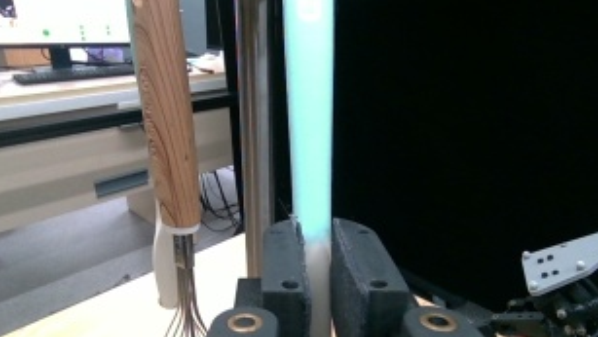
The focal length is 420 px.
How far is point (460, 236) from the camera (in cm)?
119.8
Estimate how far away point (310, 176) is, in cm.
9.7
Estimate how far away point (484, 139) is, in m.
1.039
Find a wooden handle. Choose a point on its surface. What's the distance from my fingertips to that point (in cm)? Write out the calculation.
Where the fingertips would meet: pixel (309, 256), depth: about 11.2 cm
Wooden handle: pixel (156, 20), depth: about 14.6 cm
Forward = object depth - fingertip depth = 14.6 - 11.2 = 3.4 cm
Right of the fingertips: about -5.0 cm
Down from the fingertips: about -8.0 cm
Total distance = sqrt(forward^2 + right^2 + down^2) = sqrt(3.4^2 + (-5.0)^2 + (-8.0)^2) = 10.0 cm
